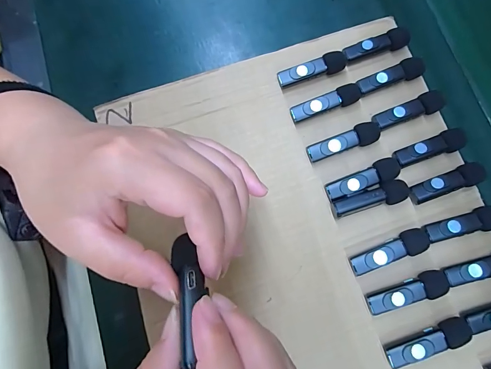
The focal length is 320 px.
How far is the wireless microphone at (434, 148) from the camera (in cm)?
28.4
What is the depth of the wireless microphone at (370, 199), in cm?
27.4
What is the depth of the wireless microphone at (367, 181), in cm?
27.9
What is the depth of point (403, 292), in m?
0.247
